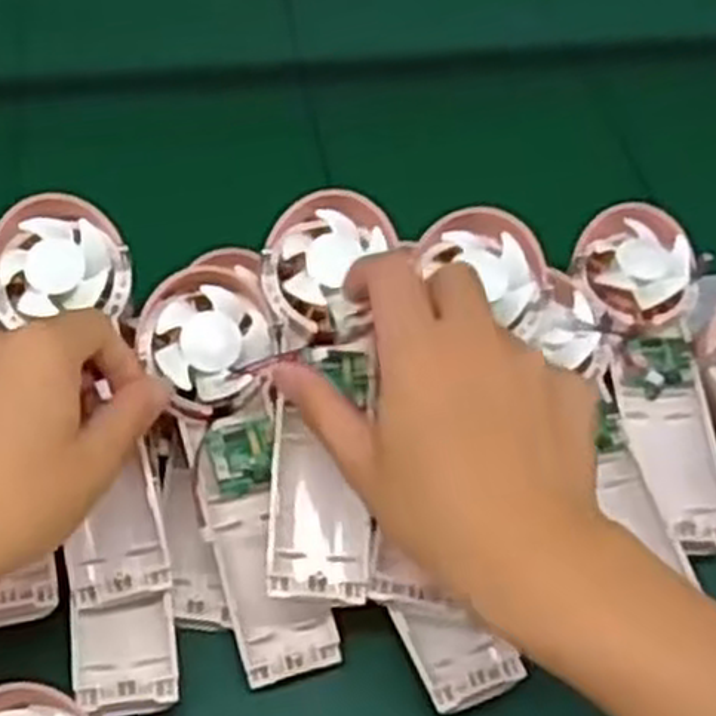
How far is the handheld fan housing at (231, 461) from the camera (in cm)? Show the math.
Opposite edges: (189, 264), (292, 678)
True size ≈ 18.6 cm
Size in pixels = sqrt((292 - 189)^2 + (678 - 264)^2) = 427 px
Focal length ≈ 1090 px
Distance = focal length * true size / size in pixels = 1090 * 18.6 / 427 = 47.5 cm
